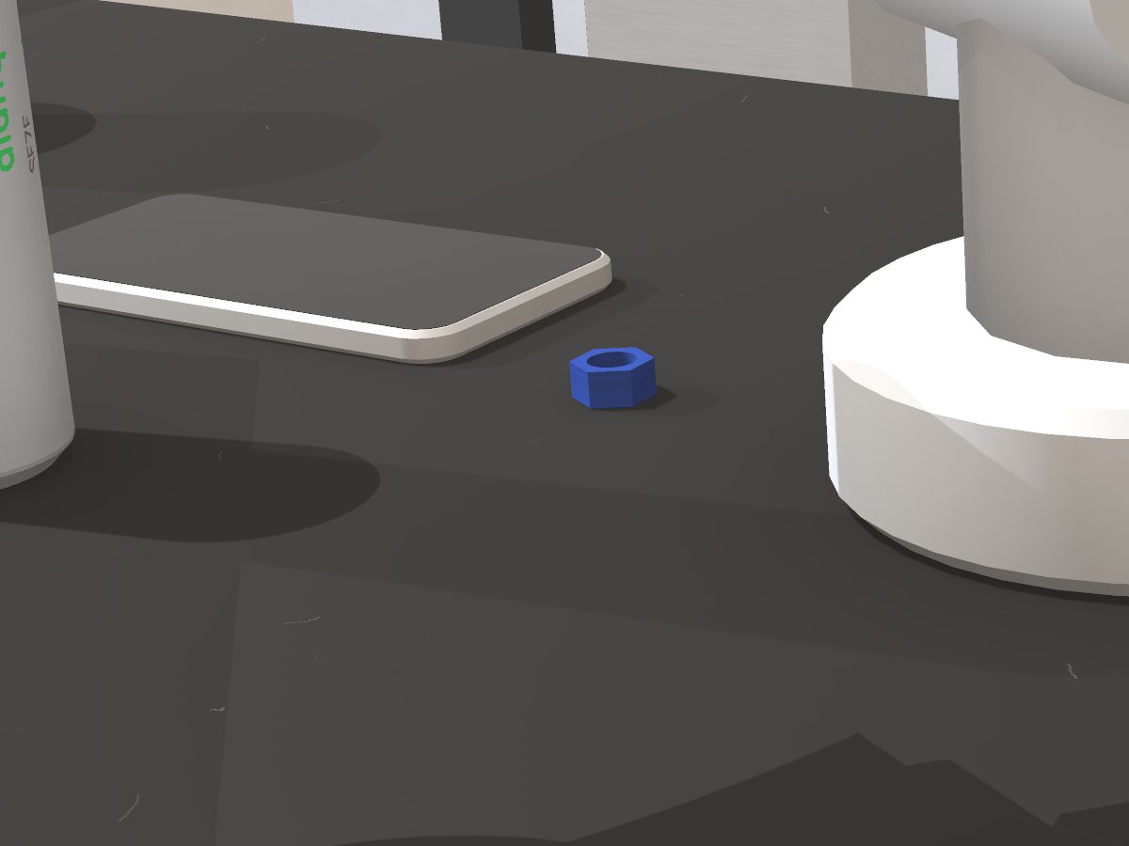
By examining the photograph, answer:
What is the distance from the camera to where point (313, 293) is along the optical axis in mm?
735

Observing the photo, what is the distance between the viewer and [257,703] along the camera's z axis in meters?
0.53

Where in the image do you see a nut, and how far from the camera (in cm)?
[612,378], 66.2 cm

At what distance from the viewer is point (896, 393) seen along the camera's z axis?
56.1 centimetres

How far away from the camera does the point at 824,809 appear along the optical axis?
1.563 feet

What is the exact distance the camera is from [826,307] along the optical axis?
0.72 metres

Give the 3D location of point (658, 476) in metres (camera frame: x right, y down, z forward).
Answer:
(0.019, 0.011, 0.622)

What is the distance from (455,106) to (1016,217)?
0.40 meters

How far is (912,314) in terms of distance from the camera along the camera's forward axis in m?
0.59

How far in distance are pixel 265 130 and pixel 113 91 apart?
9.0 centimetres

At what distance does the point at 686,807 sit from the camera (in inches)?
18.92

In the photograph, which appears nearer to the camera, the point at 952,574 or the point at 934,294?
the point at 952,574

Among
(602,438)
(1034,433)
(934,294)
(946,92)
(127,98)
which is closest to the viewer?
(1034,433)

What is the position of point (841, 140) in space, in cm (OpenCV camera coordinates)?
(7.8, -7.9, 86.8)

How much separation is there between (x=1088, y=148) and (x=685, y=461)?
0.395 ft

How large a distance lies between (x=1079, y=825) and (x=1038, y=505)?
91 millimetres

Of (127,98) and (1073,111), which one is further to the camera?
(127,98)

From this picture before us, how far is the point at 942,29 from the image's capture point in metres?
0.59
